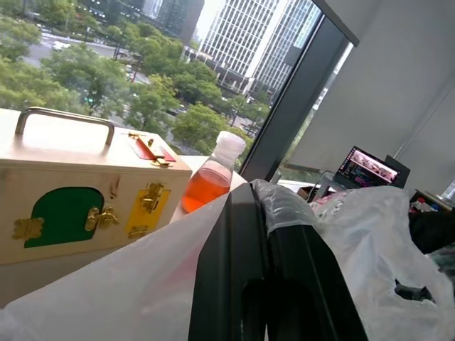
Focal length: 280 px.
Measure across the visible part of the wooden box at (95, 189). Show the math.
Actual span ≈ 15.3 cm
Edges: (95, 118), (95, 249)
Apparent span = 249 - 118 = 131 px
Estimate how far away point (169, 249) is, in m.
0.105
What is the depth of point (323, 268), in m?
0.061
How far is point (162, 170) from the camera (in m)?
0.338
